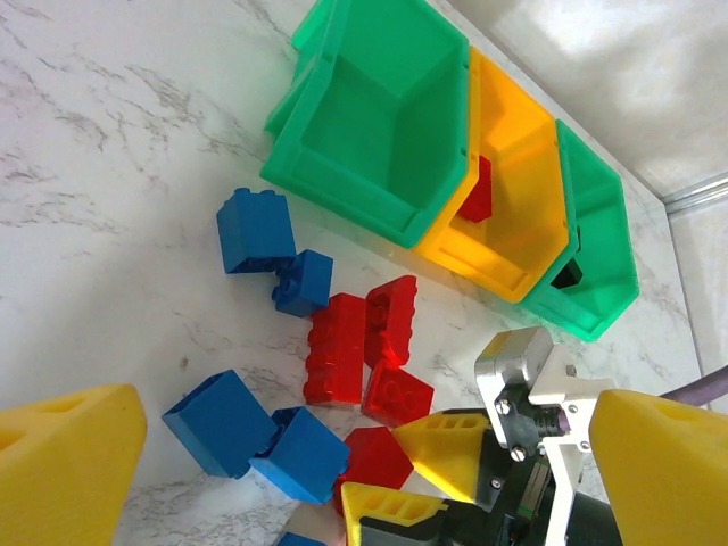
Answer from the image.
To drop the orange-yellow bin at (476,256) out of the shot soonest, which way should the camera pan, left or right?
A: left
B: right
A: left
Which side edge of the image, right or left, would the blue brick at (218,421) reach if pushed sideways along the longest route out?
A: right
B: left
A: right
